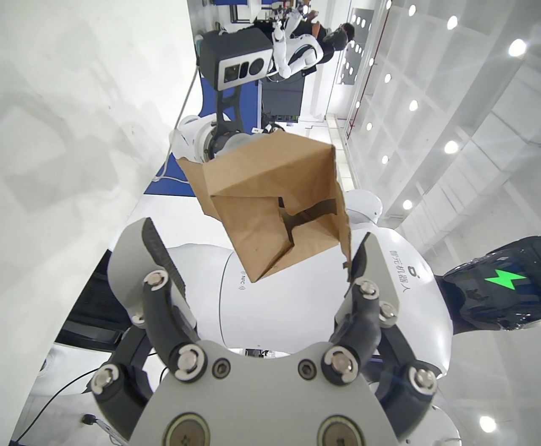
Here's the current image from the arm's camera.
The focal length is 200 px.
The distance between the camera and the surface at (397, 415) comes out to 0.056 m.
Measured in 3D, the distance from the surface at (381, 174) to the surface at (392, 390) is 6.490 m.
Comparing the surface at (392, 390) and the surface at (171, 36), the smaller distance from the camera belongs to the surface at (392, 390).
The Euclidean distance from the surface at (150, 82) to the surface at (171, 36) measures 0.148 m.
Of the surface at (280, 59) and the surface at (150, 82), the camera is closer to the surface at (150, 82).
